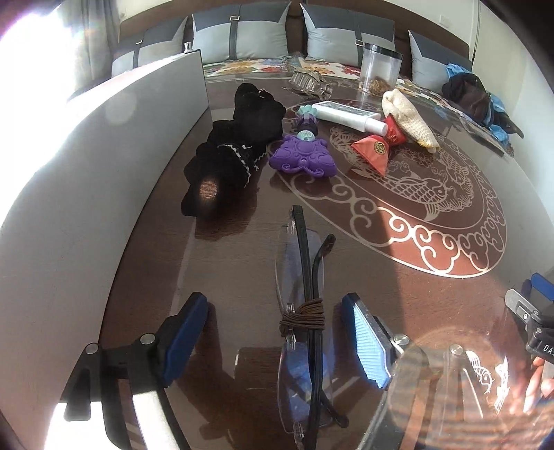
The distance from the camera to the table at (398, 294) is 4.8 inches.
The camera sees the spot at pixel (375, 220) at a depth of 6.1 inches.
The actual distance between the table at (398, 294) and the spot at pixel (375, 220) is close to 2.4 inches.
